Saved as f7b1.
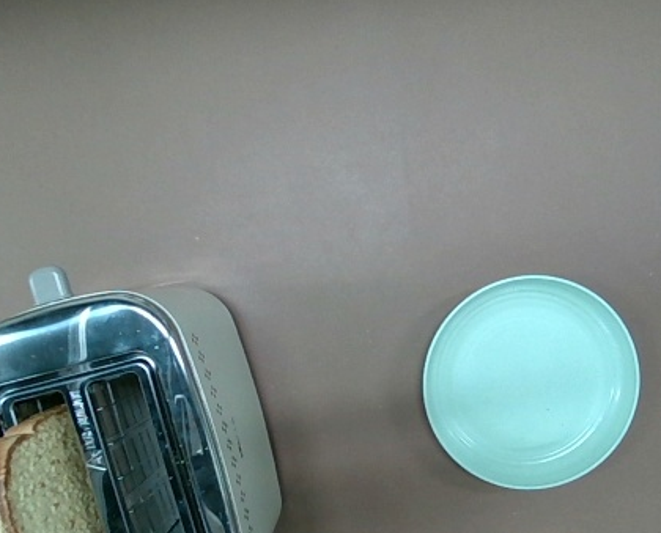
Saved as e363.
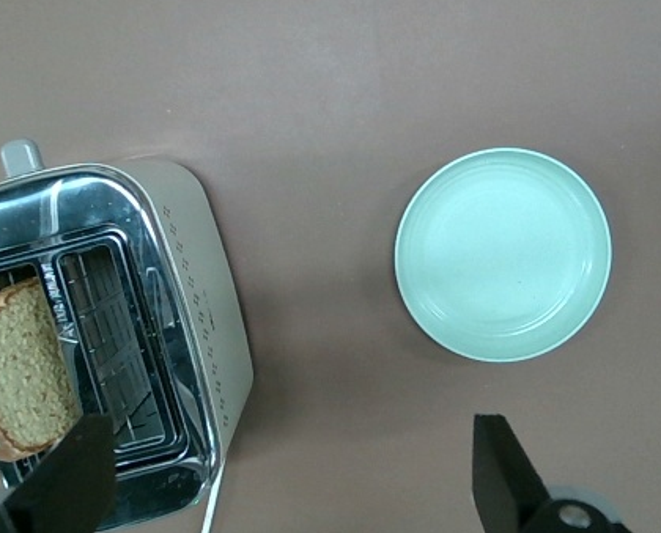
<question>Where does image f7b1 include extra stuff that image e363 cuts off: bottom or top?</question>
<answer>top</answer>
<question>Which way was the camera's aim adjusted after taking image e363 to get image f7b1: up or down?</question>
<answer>up</answer>
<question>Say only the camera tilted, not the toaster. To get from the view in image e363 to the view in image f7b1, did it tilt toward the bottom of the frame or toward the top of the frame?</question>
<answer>toward the top of the frame</answer>
